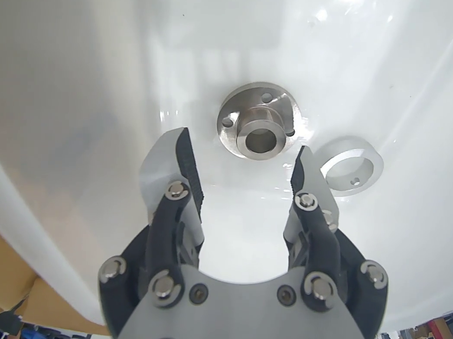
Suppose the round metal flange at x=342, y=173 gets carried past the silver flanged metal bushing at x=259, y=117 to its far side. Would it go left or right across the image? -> left
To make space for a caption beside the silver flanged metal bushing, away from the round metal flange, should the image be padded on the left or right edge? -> left
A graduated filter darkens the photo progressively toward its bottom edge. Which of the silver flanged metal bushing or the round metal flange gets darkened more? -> the round metal flange
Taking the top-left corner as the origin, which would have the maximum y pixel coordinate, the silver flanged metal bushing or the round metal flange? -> the round metal flange
